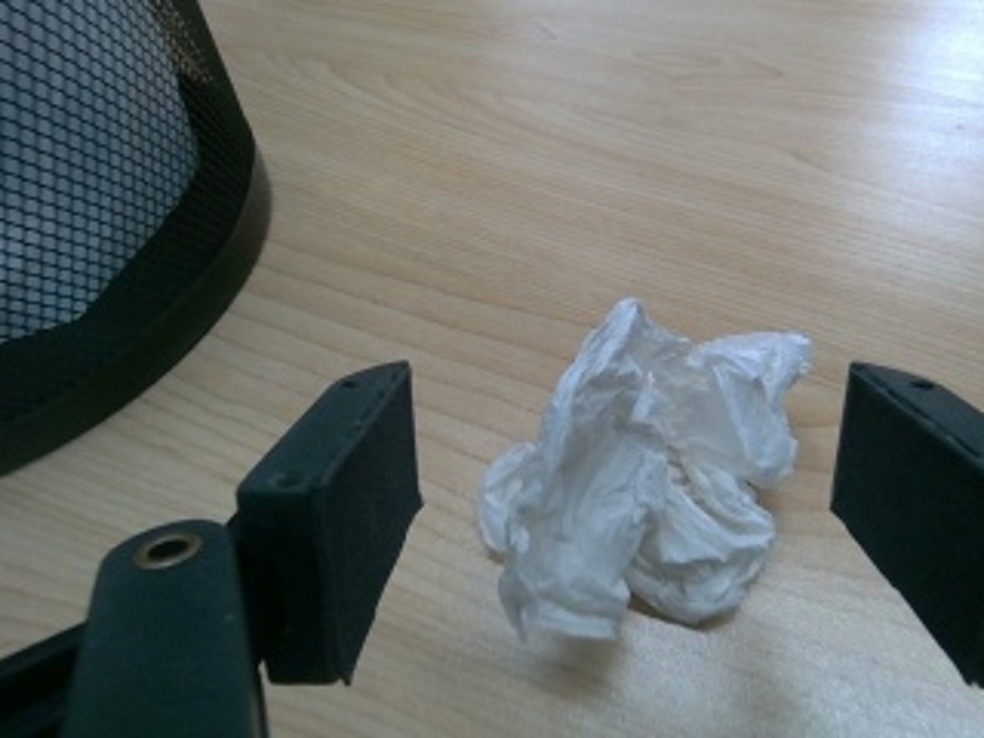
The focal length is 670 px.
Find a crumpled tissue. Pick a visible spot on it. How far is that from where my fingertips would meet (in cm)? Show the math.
Where the fingertips would meet: at (620, 407), depth: about 11.2 cm
Crumpled tissue: at (647, 468), depth: about 13.1 cm
Forward = object depth - fingertip depth = 13.1 - 11.2 = 1.9 cm
Right of the fingertips: about 0.7 cm
Down from the fingertips: about 1.3 cm
Distance = sqrt(forward^2 + right^2 + down^2) = sqrt(1.9^2 + 0.7^2 + 1.3^2) = 2.4 cm
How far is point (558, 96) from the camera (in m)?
0.263
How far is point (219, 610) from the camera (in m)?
0.057
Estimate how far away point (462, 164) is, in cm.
24.0
